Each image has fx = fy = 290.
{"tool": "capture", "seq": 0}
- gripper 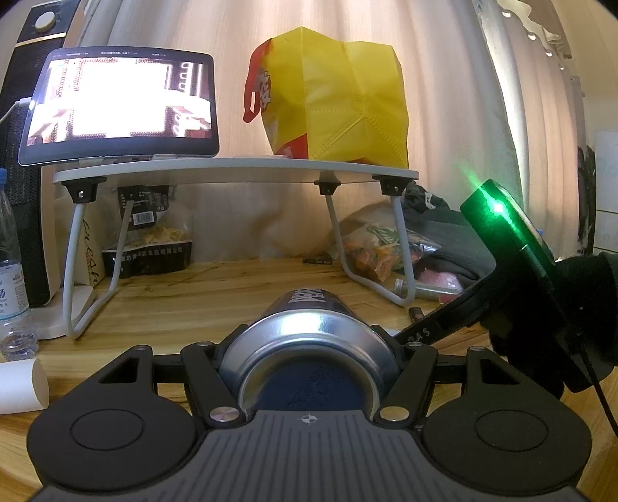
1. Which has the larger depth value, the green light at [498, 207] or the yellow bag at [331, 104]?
That would be the yellow bag.
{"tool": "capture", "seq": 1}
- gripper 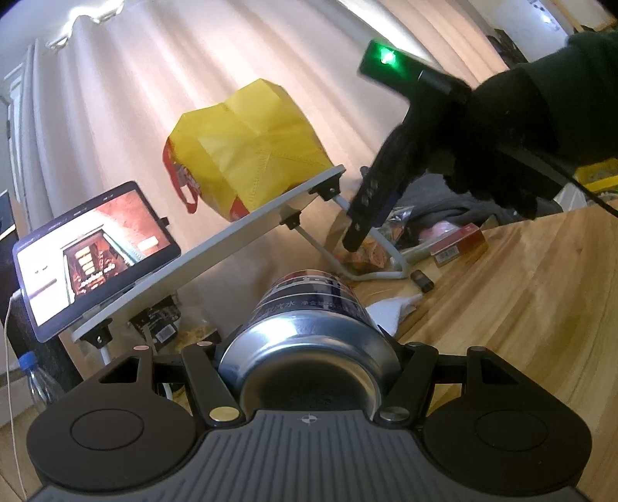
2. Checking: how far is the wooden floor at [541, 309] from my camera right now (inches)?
6.9 inches.
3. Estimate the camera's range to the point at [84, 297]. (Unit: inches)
Estimated at 11.3 inches.
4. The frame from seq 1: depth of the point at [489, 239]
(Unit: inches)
The camera is 14.5 inches from the point at [489, 239].
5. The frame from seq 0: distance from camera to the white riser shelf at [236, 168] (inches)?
It's about 11.6 inches away.
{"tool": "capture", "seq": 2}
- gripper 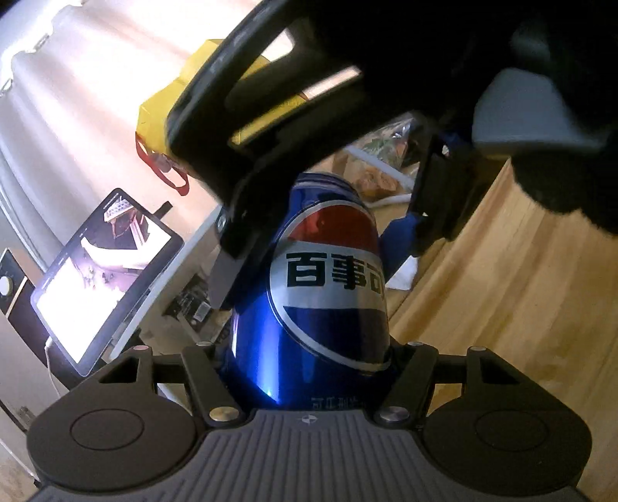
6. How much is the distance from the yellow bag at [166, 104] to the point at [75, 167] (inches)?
Straight line: 22.5 inches.
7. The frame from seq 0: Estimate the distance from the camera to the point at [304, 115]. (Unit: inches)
13.3 inches or so.
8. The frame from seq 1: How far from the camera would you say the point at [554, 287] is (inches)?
About 7.2 inches.
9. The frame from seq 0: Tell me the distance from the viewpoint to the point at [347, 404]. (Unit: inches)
I'd say 3.4 inches.
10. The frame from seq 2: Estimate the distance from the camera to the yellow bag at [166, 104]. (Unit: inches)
About 13.9 inches.
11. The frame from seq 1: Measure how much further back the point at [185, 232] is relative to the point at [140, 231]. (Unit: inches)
By about 13.8 inches.
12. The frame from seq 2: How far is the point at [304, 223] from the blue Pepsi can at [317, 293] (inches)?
It comes to 1.1 inches.
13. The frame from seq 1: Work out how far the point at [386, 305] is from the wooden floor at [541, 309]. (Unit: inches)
Approximately 7.0 inches.
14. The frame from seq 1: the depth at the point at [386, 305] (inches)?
Depth: 12.8 inches.
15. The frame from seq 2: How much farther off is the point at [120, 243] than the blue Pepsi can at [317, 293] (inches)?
Roughly 10.3 inches.
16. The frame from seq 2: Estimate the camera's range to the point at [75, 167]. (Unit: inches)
Somewhere near 24.8 inches.
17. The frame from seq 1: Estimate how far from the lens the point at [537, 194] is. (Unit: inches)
Around 6.7 inches.
